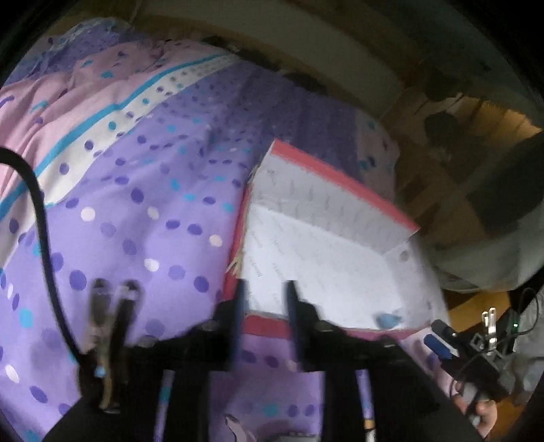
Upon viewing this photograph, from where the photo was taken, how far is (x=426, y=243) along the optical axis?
22.24 inches

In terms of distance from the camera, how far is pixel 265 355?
0.481 feet

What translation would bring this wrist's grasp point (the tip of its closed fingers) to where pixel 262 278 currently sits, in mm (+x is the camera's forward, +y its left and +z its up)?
(68, 1, -10)

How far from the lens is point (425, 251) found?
1.775 ft

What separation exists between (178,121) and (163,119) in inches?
0.90

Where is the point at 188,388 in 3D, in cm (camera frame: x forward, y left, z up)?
(4.9, 2.4, -4.9)

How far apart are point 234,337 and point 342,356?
1.68 inches

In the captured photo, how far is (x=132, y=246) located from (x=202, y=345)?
96 mm

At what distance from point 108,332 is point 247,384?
103 mm

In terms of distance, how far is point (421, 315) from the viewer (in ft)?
0.81

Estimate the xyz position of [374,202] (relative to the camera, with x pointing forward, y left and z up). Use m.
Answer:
(0.267, -0.159, 0.043)

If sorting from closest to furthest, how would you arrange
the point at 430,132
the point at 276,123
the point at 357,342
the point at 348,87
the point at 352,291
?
1. the point at 357,342
2. the point at 352,291
3. the point at 276,123
4. the point at 430,132
5. the point at 348,87

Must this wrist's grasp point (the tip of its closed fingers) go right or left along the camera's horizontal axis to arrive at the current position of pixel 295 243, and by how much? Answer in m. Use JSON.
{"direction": "right", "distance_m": 0.039}

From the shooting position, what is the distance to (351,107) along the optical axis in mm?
649

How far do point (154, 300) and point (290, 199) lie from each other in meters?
0.20

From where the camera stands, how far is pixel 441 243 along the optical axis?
19.66 inches

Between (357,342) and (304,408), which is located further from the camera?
(304,408)

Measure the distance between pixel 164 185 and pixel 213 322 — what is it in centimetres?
13.6

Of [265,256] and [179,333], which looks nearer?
[179,333]

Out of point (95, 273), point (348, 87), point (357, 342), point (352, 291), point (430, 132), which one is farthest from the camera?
point (348, 87)

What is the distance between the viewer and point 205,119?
275 mm

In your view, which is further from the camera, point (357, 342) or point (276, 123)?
point (276, 123)

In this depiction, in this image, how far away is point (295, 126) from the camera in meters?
0.48

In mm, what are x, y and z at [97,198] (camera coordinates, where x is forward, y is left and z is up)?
(121, 128, 26)

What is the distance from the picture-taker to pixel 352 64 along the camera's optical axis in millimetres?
845

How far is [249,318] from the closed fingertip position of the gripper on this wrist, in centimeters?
2.5

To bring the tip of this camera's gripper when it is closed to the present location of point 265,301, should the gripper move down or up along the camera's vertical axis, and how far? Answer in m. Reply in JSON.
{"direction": "down", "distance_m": 0.028}
